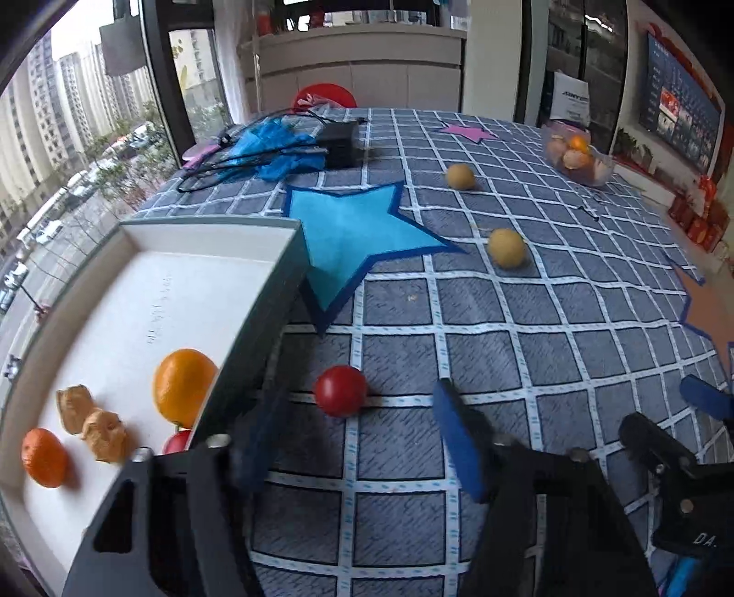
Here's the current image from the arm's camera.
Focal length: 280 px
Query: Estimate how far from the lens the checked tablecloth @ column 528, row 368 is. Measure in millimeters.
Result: 125 millimetres
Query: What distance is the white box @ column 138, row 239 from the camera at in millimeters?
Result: 195 millimetres
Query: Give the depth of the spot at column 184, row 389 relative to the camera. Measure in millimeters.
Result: 94 millimetres
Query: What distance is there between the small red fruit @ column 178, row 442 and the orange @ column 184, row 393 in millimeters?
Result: 22 millimetres
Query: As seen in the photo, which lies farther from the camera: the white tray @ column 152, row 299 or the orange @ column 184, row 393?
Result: The white tray
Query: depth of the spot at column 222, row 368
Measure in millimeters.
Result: 98 millimetres
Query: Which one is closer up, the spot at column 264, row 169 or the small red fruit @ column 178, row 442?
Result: The small red fruit @ column 178, row 442
